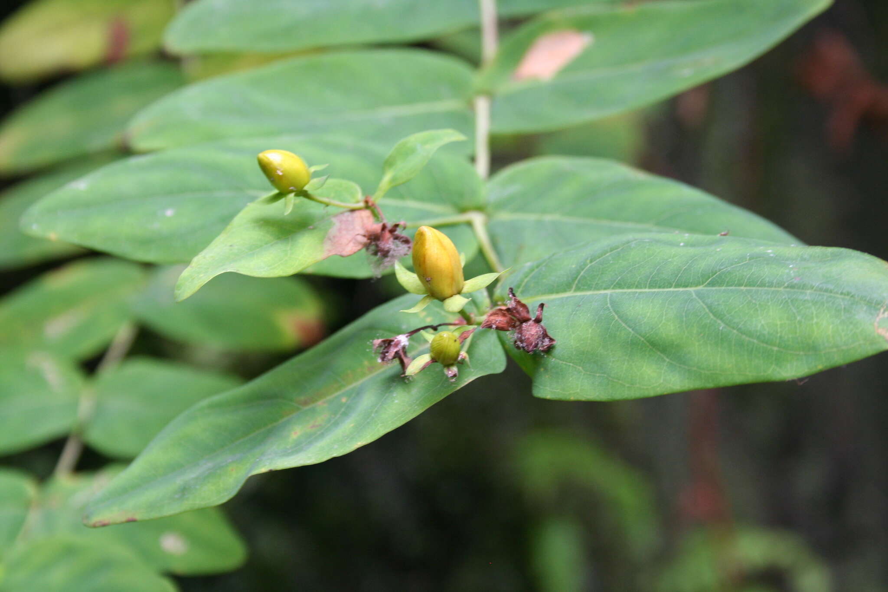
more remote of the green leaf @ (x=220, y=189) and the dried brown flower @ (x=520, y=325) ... the green leaf
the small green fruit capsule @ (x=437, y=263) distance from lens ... 15.8 centimeters
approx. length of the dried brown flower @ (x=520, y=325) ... 1.1 centimeters
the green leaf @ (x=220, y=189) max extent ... 8.8 centimeters
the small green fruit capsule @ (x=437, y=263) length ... 1.2 centimeters
